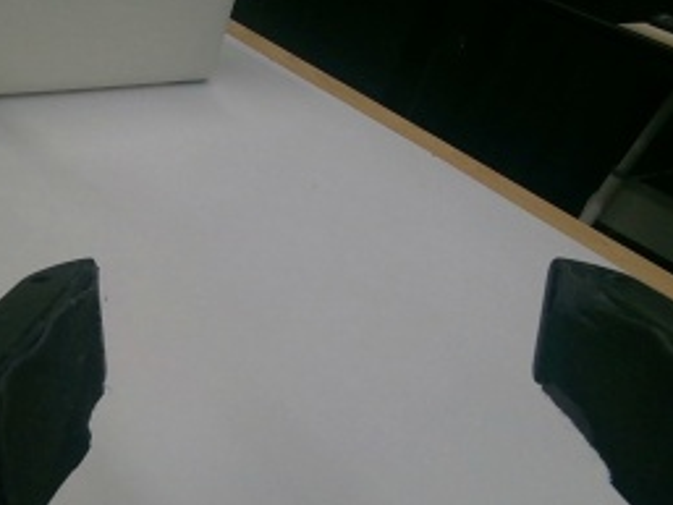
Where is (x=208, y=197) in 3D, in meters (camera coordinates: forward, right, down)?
(0.332, -0.077, -0.033)

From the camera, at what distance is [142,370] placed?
8.59 inches

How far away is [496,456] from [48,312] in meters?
0.222

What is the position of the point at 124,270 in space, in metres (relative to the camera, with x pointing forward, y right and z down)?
(0.259, -0.100, 0.009)

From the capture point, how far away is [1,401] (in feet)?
0.188

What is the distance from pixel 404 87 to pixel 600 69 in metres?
0.572

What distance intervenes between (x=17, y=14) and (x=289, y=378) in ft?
0.885

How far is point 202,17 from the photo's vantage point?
0.421 m

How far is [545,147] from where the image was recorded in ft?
6.133

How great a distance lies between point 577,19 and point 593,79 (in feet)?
2.417

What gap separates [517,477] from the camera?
245 millimetres

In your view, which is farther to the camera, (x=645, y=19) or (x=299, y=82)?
(x=645, y=19)

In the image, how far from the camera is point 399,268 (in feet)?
1.125

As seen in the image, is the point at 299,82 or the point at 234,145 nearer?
the point at 234,145

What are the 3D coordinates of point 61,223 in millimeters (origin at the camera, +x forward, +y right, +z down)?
(269, -137, -14)

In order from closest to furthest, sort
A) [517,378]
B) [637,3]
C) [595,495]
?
[595,495]
[517,378]
[637,3]

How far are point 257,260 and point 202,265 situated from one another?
0.105 ft

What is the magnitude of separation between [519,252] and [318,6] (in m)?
1.333

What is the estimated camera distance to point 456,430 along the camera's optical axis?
0.254 metres

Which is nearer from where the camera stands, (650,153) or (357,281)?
(357,281)

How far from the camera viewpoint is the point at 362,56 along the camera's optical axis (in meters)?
1.602

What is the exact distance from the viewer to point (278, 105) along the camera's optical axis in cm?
48.6

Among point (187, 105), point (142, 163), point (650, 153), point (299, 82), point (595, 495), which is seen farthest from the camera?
point (650, 153)
